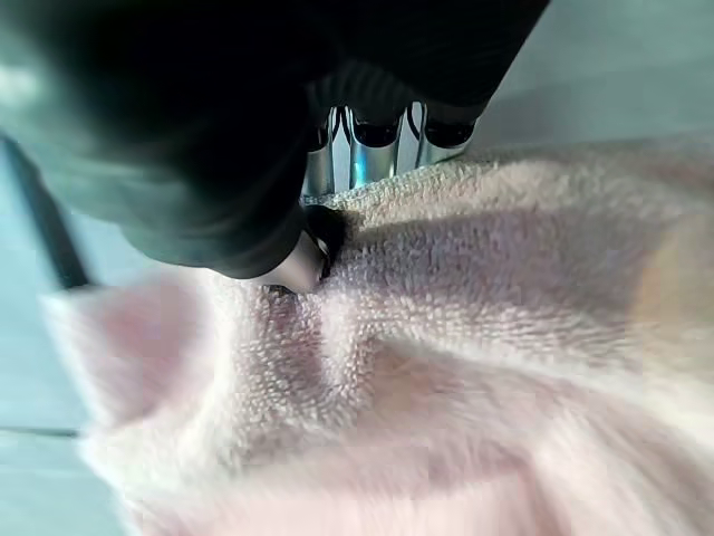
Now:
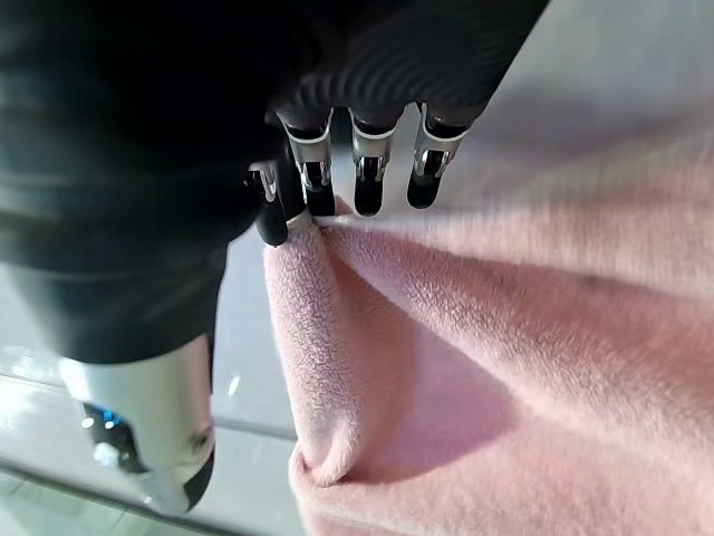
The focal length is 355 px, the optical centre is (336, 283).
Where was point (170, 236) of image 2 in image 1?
on the gripper
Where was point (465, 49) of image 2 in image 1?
on the gripper
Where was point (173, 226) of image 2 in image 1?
on the gripper
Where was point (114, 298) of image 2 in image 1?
on the gripper
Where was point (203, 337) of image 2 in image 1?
on the gripper
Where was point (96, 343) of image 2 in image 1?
on the gripper
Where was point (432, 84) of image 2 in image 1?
on the gripper
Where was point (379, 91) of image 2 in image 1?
on the gripper
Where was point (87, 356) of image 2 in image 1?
on the gripper
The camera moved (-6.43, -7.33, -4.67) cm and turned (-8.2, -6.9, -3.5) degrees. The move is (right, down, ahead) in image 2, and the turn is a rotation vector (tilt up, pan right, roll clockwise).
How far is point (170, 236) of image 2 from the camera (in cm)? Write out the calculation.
Match in image 1: it moves with the camera, so can't triangulate
Estimated depth ≈ 5.9 cm
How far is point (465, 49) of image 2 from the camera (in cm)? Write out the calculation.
Match in image 1: it moves with the camera, so can't triangulate
Estimated depth ≈ 8.1 cm
